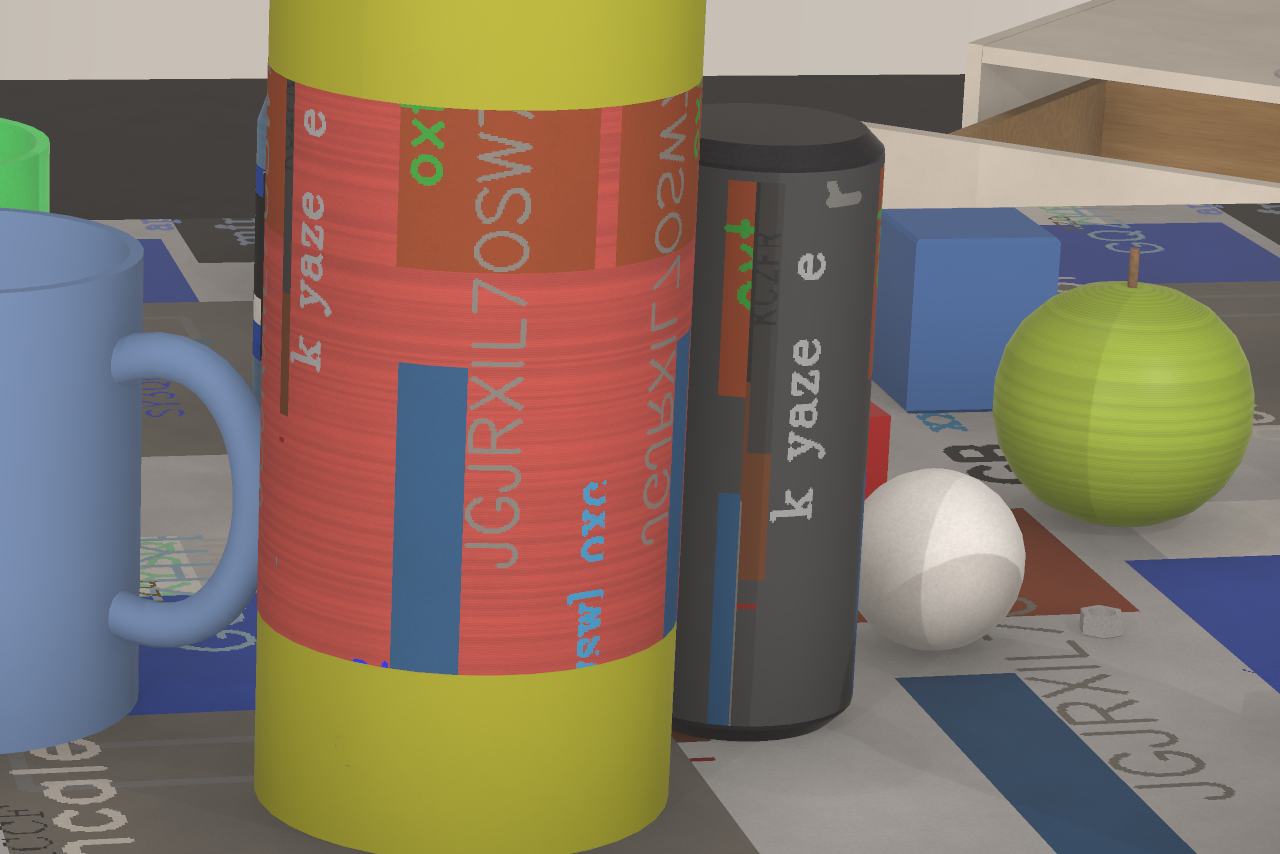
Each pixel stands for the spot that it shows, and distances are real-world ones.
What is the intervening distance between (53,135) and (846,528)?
4393mm

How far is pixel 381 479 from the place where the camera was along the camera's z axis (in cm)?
84.3

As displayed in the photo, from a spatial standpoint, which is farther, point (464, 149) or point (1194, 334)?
point (1194, 334)

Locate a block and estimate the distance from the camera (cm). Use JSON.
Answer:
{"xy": [955, 301], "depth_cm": 119.9}

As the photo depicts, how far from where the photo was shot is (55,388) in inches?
35.20

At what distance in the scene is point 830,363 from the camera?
3.004ft

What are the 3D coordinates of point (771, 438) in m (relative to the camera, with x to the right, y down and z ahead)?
(0.028, 0.002, 0.915)

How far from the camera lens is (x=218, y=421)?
90.2cm

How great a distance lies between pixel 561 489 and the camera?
844 millimetres

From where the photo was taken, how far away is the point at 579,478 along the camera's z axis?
0.846 m

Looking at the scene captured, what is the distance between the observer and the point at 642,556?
0.863 metres

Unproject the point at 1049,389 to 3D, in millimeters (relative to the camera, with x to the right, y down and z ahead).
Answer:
(104, -10, 1081)

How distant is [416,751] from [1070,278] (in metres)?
0.561

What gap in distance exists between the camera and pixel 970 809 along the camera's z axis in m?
0.903

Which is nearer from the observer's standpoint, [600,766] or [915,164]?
[600,766]

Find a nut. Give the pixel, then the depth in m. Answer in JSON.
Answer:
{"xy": [1101, 622], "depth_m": 1.017}

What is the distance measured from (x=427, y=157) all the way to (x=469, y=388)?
0.047 metres

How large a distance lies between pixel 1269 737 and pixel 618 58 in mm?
241

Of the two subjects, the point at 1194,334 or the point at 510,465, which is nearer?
the point at 510,465
